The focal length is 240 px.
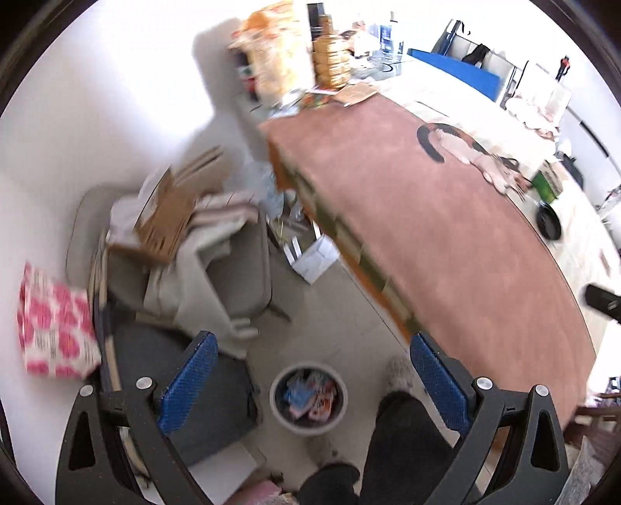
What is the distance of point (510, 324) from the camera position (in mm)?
262

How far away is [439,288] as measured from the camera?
30.1 centimetres

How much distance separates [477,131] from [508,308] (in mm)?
425

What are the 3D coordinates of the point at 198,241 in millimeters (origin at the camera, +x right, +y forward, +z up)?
(-276, 532, 52)

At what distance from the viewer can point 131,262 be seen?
564 millimetres

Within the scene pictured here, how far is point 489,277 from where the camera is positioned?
294mm

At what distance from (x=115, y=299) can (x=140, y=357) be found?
151mm

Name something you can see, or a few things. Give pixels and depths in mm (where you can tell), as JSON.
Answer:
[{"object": "green packet", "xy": [547, 181]}, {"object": "black pan", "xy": [549, 225]}, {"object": "round grey trash bin", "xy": [309, 400], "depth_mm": 698}, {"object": "pink cloth", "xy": [427, 233], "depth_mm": 332}]

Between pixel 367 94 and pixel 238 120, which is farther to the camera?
pixel 238 120

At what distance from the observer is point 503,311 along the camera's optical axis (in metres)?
0.271

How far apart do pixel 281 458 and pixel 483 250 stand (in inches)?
42.71

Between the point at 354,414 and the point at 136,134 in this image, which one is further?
the point at 354,414

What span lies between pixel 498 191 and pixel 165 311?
0.861 metres

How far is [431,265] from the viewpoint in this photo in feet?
1.029

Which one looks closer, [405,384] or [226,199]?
[226,199]

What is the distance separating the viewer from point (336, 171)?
39.2cm

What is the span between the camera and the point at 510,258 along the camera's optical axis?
0.980ft

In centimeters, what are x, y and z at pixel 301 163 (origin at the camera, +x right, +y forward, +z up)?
(-2.0, 40.9, 18.0)
